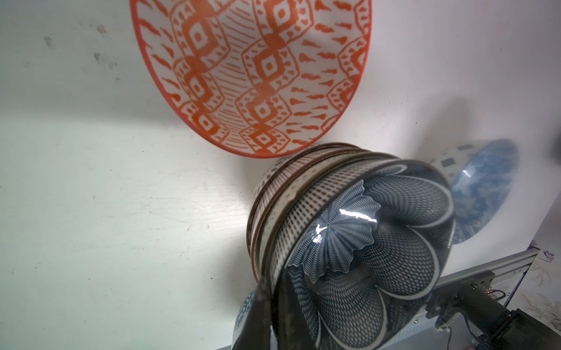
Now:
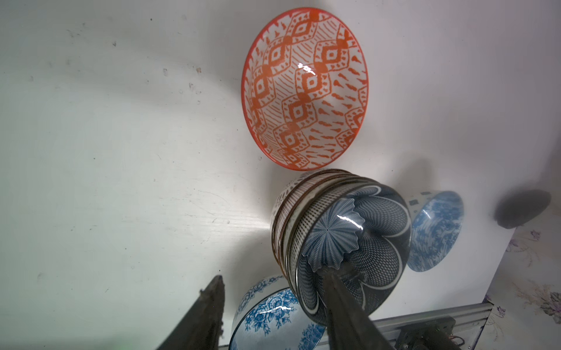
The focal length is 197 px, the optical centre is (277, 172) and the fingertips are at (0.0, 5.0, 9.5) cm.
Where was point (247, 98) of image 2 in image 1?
[167, 61]
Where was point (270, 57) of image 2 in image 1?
out of view
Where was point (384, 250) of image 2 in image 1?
[411, 245]
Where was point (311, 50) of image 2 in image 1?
out of view
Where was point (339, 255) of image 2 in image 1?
[348, 254]
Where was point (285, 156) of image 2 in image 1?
[252, 138]
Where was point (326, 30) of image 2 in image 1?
out of view
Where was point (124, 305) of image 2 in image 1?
[111, 331]
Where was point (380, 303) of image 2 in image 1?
[408, 319]
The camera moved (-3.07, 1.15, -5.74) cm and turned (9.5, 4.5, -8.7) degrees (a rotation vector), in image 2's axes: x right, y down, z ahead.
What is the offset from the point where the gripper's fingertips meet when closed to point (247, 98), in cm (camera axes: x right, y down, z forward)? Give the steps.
Match in image 1: (167, 61)
Lens distortion: small
Corrected for the turn = (167, 61) rotated by (-9.5, -4.5, 8.7) degrees = (171, 82)
Shift in x = 171 − 247 = -76 px
Pixels from centre = 171 − 277 = -106 px
Depth = (focal length × move right − pixels from centre × move ahead) / shift = (197 × (-3.07) − (-106) × (-5.74)) / (-76) = (-604.79 − 608.44) / (-76) = -1213.23 / (-76) = 16.0 cm
Right of the camera ≈ -2.4 cm
Down from the camera ≈ -5.6 cm
Offset = (right, down, depth) − fingertips = (-2.4, -5.6, 16.0) − (0.0, 5.0, 9.5) = (-2.4, -10.6, 6.5) cm
Is that point where the fingertips would close? no
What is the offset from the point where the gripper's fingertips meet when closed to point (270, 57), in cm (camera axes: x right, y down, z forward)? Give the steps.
Match in image 1: out of view, so can't triangulate
Depth by eye ≈ 17.5 cm
Right of the camera ≈ -0.6 cm
Down from the camera ≈ -9.6 cm
Offset = (right, down, depth) − fingertips = (-0.6, -9.6, 17.5) − (0.0, 5.0, 9.5) = (-0.6, -14.6, 8.0) cm
Is that point where the fingertips would close? no
